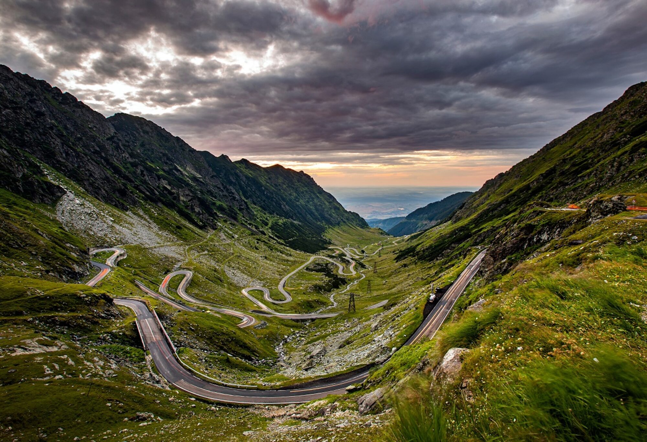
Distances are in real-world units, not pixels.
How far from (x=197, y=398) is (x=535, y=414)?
51169 millimetres

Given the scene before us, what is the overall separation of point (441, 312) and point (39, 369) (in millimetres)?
60012

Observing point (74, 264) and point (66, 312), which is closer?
point (66, 312)

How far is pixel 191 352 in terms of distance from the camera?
56.2 m

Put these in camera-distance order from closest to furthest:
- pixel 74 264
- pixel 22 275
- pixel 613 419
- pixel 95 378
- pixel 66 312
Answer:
pixel 613 419
pixel 95 378
pixel 66 312
pixel 22 275
pixel 74 264

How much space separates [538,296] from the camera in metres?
8.91

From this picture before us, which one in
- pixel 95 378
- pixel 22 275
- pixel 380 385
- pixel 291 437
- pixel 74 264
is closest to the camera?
pixel 291 437

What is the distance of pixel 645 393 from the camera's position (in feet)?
9.23

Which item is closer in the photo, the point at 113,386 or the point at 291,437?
the point at 291,437

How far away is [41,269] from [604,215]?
114629mm

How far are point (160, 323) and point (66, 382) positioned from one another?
30.7m

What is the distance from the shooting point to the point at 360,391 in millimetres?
33406

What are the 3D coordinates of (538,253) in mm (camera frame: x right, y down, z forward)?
(33522, 5037, 41031)

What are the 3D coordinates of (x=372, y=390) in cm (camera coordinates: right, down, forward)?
(569, 1977, 3080)

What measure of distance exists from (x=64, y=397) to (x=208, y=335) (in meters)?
38.8

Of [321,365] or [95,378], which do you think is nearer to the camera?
[95,378]

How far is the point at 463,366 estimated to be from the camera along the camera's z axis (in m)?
8.64

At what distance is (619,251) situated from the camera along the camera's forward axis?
56.9 feet

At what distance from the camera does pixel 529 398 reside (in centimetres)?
360

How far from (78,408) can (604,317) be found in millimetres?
44639

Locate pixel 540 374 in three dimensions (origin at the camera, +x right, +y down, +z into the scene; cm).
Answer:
(326, 230, 396)

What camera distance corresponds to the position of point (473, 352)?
28.4ft

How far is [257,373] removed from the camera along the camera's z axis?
198ft
